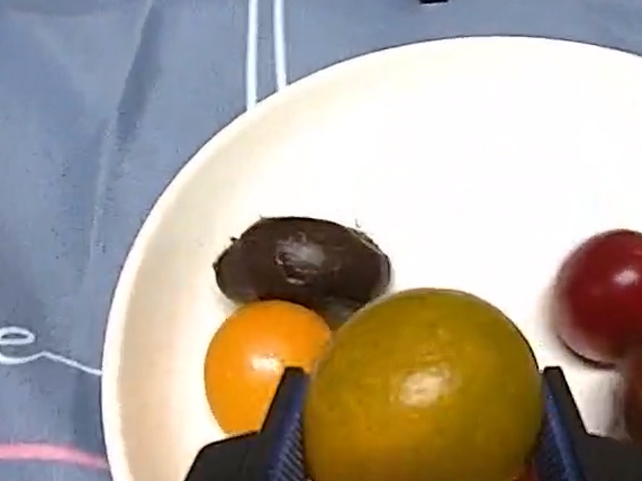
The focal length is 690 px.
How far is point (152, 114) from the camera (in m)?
0.270
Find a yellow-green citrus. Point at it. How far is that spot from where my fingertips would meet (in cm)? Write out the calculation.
Where the fingertips would meet: pixel (417, 387), depth ≈ 13.1 cm
Yellow-green citrus: pixel (419, 406), depth ≈ 9.4 cm
Ahead = object depth - fingertip depth = 9.4 - 13.1 = -3.7 cm
Right of the fingertips ≈ 0.0 cm
Down from the fingertips ≈ -0.7 cm
Distance = sqrt(ahead^2 + right^2 + down^2) = sqrt((-3.7)^2 + 0.0^2 + (-0.7)^2) = 3.8 cm
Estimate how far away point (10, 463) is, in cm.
15.8
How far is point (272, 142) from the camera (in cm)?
22.5
